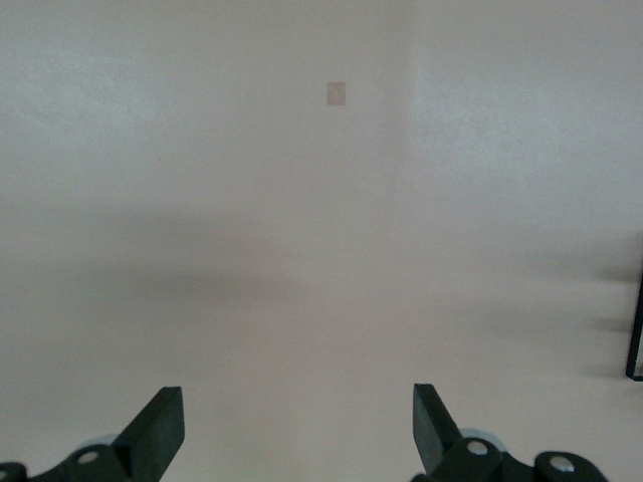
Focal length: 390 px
Which is farther out, the surface at (485, 459) or the surface at (174, 285)? Tell me briefly.
It's the surface at (174, 285).
What's the depth to the surface at (601, 304), in inches? Tell me briefly.
Its depth is about 21.9 in.
Find the distance between the surface at (586, 174) and the surface at (485, 459). Measure in inches. Tell me briefly.
approx 21.5 in
How far from the camera would you say the surface at (127, 38) is, in inches? Tell me briefly.
Roughly 19.4 in.
What's the camera depth reading for the surface at (586, 174), in inches? Tell me briefly.
Around 20.5 in.
